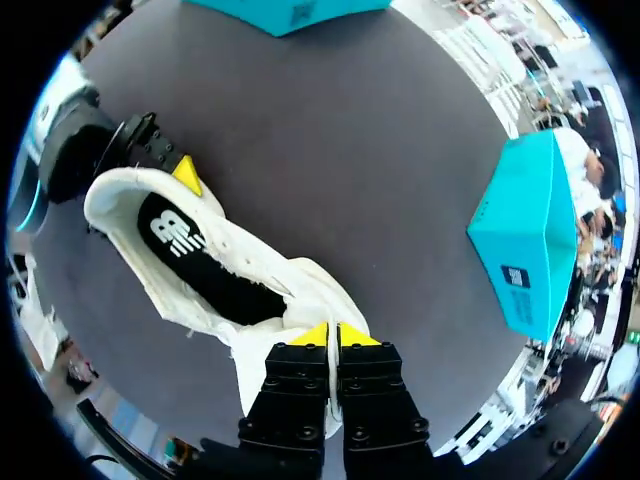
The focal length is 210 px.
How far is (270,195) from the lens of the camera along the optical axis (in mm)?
206

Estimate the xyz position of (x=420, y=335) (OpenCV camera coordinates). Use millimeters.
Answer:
(131, 137, 282)

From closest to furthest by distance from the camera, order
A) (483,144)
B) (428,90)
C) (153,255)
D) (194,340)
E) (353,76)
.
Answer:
(153,255)
(194,340)
(353,76)
(428,90)
(483,144)

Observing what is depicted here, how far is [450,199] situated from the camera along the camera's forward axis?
27.3 cm

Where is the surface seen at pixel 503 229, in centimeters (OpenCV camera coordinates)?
(23.4, -2.3, 22.2)

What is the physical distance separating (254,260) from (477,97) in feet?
1.694

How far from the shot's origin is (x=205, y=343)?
0.198 meters

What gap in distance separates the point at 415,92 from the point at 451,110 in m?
0.080

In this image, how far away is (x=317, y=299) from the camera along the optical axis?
13.9cm

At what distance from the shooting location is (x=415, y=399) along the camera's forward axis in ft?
1.000

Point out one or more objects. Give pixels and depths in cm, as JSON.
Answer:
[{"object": "dark insole", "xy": [205, 264], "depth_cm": 15.3}]

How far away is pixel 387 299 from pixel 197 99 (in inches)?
13.75

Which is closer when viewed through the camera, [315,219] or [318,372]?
[318,372]

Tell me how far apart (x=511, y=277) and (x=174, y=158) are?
471 millimetres

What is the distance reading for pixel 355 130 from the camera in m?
0.225

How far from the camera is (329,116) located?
8.43 inches

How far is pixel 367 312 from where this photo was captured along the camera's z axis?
251mm

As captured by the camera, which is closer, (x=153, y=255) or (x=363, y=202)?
(x=153, y=255)
